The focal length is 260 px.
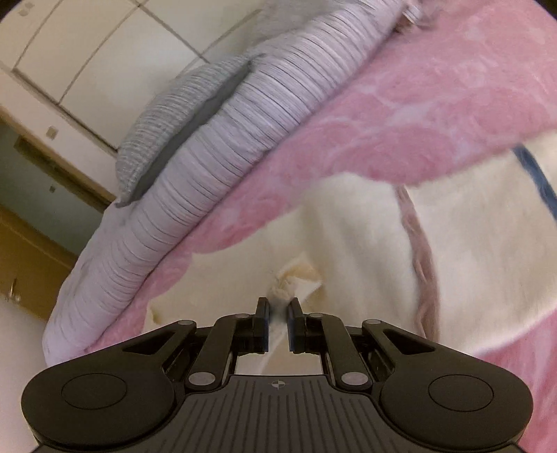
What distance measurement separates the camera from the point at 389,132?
218mm

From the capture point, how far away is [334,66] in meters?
0.298

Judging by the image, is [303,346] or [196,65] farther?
[196,65]

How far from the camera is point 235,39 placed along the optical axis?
3.751 feet

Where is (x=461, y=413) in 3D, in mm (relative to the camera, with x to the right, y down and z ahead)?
(40, 37, 37)

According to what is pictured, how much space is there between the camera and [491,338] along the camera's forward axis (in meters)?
0.097

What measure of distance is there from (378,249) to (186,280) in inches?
9.34

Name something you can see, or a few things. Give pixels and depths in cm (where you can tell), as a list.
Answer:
- garment [366, 244]: 17.7 cm
- grey pillow [173, 115]: 35.7 cm
- wooden cabinet [21, 264]

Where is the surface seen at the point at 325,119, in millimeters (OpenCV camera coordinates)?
(59, -155, 294)

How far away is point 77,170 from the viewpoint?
4.111ft

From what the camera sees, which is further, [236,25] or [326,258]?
[236,25]

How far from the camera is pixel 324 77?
0.301m

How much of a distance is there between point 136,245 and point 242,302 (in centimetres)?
24.3

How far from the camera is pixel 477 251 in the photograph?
122 mm

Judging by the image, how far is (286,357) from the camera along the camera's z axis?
0.160 m

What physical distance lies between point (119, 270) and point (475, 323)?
0.475 m

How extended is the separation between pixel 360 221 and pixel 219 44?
5.037 ft
